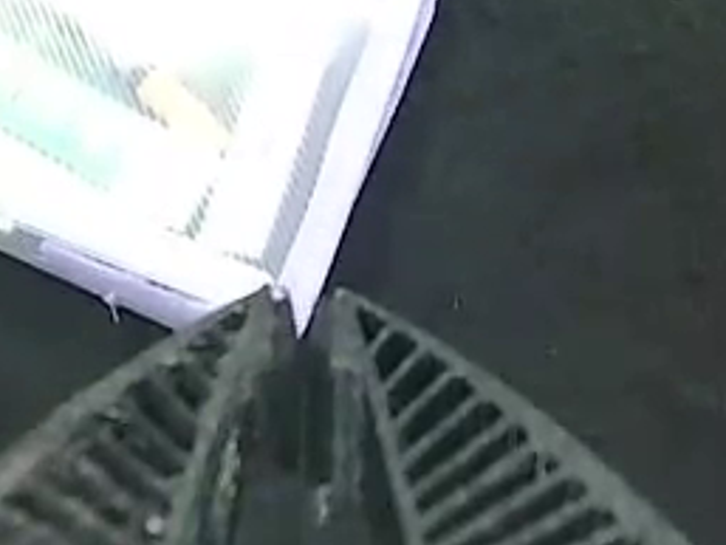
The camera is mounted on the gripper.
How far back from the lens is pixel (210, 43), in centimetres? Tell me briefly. The camera sees pixel (210, 43) at a depth of 30.0 cm.
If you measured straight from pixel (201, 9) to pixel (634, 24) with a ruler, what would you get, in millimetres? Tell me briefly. From pixel (201, 9) to pixel (634, 24) it is 126 mm.
